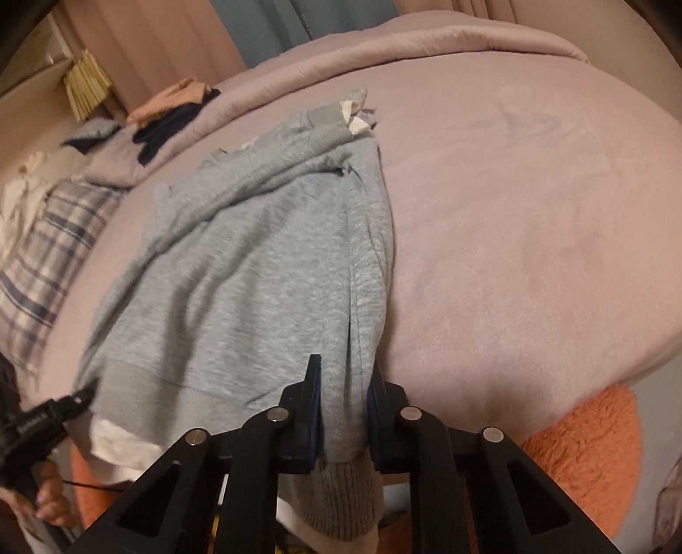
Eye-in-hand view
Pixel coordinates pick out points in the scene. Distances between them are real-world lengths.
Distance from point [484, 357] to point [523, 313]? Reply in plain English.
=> Somewhere around 31 mm.
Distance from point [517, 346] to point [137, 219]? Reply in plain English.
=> Somewhere around 670 mm.
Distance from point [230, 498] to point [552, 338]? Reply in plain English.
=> Somewhere around 137 mm.
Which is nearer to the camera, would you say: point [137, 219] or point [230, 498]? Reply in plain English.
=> Point [230, 498] is the nearer one.
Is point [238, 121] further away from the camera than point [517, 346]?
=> yes
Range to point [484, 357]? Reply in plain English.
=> That's 106 mm.
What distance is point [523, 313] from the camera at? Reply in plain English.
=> I'd say 110 mm.
